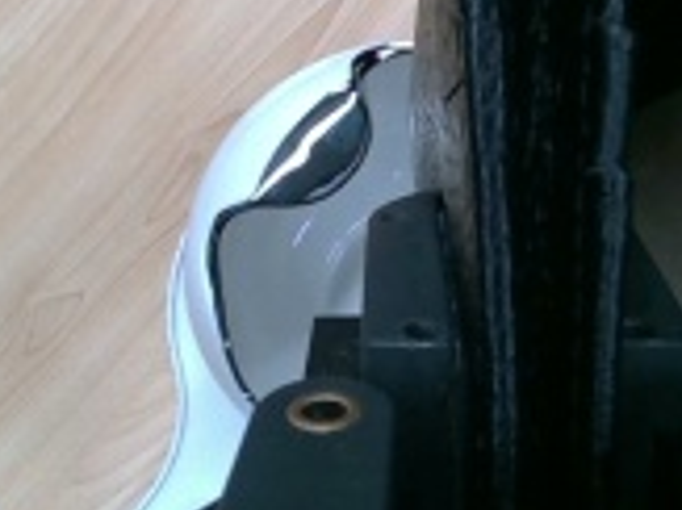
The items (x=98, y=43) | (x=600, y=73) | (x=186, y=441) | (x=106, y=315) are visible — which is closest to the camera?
(x=600, y=73)

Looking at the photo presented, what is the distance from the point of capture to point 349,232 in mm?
251

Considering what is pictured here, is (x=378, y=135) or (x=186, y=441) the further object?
(x=186, y=441)

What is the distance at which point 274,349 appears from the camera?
0.257m

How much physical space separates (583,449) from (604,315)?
0.012m

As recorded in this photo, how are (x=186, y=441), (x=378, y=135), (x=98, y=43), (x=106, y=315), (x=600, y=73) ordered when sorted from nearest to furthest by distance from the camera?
1. (x=600, y=73)
2. (x=378, y=135)
3. (x=186, y=441)
4. (x=106, y=315)
5. (x=98, y=43)

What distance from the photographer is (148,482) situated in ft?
1.135

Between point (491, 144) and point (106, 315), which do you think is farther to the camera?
point (106, 315)

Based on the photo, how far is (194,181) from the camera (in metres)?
0.380

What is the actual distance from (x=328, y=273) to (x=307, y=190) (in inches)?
0.95

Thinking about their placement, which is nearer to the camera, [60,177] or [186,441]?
[186,441]

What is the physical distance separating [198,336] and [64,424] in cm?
11.6

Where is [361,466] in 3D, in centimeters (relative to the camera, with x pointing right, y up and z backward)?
(0.2, -1.6, -7.0)

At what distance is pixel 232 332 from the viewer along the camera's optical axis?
25.4 cm

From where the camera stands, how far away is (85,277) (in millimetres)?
375

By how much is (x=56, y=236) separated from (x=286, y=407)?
325 millimetres

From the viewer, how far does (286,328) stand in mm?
257

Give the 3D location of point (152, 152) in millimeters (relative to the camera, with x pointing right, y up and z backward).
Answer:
(-79, 43, -387)

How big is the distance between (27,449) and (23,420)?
11mm

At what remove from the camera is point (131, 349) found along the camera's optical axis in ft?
1.190

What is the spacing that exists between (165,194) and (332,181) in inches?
5.91

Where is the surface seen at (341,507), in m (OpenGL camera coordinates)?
(0.000, -0.018, -0.065)

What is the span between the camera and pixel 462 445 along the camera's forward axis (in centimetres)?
8.3
